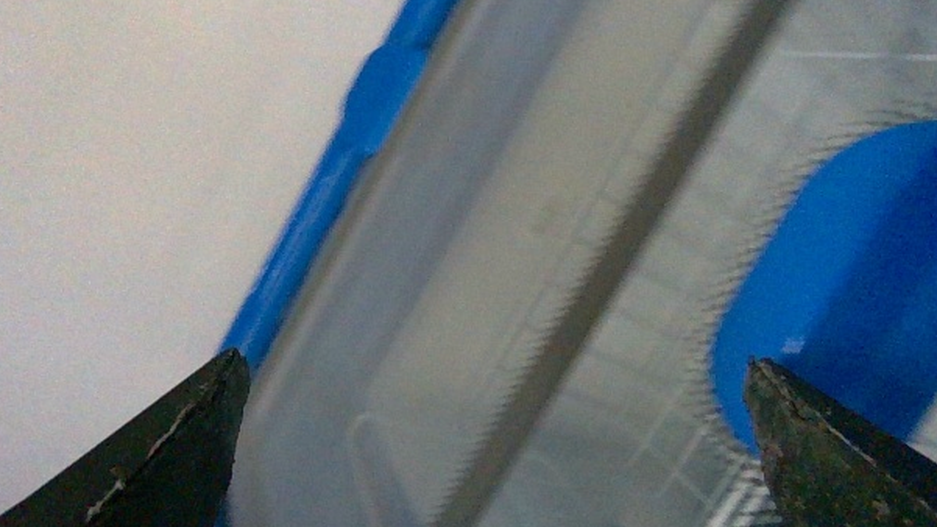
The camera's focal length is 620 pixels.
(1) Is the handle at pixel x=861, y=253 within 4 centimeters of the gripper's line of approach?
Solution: no
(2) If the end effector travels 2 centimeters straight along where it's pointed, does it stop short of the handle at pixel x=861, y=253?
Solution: no
